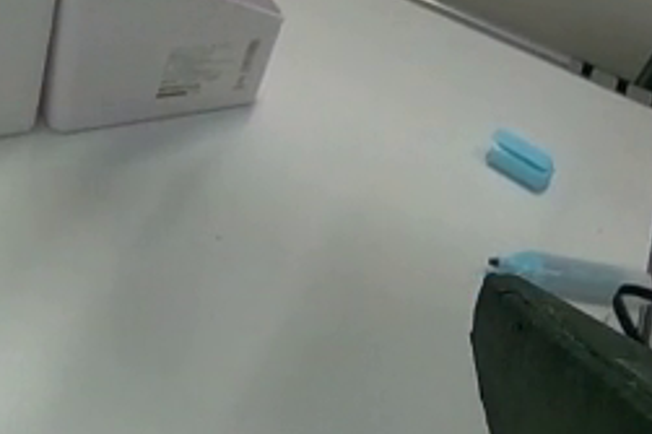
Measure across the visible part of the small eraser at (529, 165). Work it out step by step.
Real size ≈ 4.3 cm
Opposite edges: (492, 145), (551, 178)
Size in the image = √((551 - 492)² + (178 - 145)²) = 68 px
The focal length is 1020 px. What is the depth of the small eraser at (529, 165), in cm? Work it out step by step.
Depth = focal length × real size / size in the image = 1020 × 4.3 / 68 = 64.5 cm
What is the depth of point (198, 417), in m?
0.487
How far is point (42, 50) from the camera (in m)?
0.554
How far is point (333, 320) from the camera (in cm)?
54.8
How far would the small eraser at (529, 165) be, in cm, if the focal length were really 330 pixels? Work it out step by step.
Depth = focal length × real size / size in the image = 330 × 4.3 / 68 = 20.9 cm
